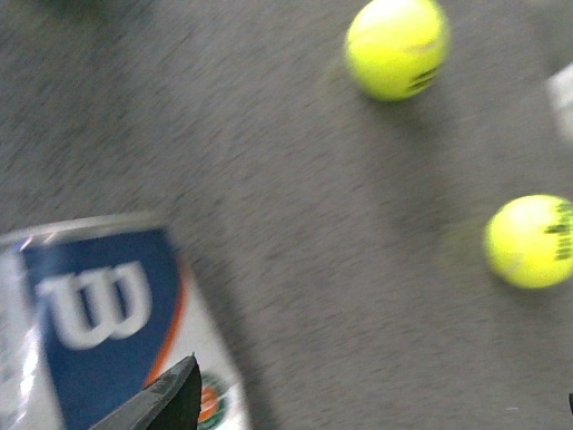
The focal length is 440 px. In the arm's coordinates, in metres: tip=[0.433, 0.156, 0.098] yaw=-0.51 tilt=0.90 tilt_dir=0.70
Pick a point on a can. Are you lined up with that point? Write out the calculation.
Can: at (97, 309)
Where the gripper would land if it went straight down: (233, 392)
Error right in the picture ≈ -0.069 m
Error up in the picture ≈ 0.030 m
Picture right, in the arm's axes = (cos(yaw), sin(yaw)) = (cos(-0.51), sin(-0.51)) = (0.873, -0.488)
Picture up, in the arm's axes = (-sin(yaw), cos(yaw)) = (0.488, 0.873)
Move = error right × picture right + error up × picture up = -0.069 × (0.873, -0.488) + 0.030 × (0.488, 0.873) = (-0.046, 0.060) m
Goal = tip + move = (0.433, 0.156) + (-0.046, 0.060) = (0.387, 0.216) m
Distance to move = √((-0.046)² + 0.060²) = 0.076 m
Lined up (within 0.02 m)? 0.076 ≥ 0.02, so no
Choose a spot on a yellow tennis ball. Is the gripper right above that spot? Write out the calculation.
Yellow tennis ball: at (537, 236)
Where the gripper would land if it went straight down: (233, 392)
Error right in the picture ≈ 0.192 m
Error up in the picture ≈ 0.110 m
Picture right, in the arm's axes = (cos(yaw), sin(yaw)) = (cos(-0.51), sin(-0.51)) = (0.873, -0.488)
Picture up, in the arm's axes = (-sin(yaw), cos(yaw)) = (0.488, 0.873)
Move = error right × picture right + error up × picture up = 0.192 × (0.873, -0.488) + 0.110 × (0.488, 0.873) = (0.221, 0.002) m
Goal = tip + move = (0.433, 0.156) + (0.221, 0.002) = (0.654, 0.158) m
Distance to move = √(0.221² + 0.002²) = 0.221 m
Lined up (within 0.02 m)? 0.221 ≥ 0.02, so no
